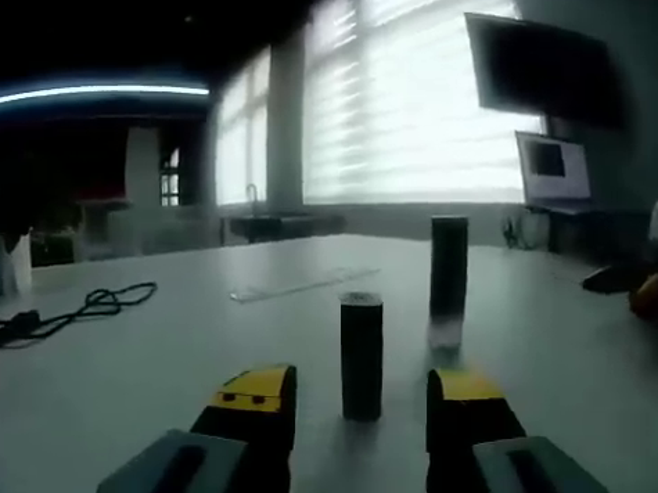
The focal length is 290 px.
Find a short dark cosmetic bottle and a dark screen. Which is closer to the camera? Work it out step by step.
Short dark cosmetic bottle: pixel (362, 355), depth: about 15.4 cm
Dark screen: pixel (545, 68), depth: about 66.1 cm
Depths: 15.4 < 66.1
Answer: short dark cosmetic bottle
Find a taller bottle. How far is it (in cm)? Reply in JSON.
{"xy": [448, 283], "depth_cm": 23.3}
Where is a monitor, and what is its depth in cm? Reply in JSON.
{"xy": [554, 173], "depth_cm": 78.6}
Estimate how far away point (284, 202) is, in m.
2.496
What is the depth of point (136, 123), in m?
3.833
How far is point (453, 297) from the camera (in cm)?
23.5
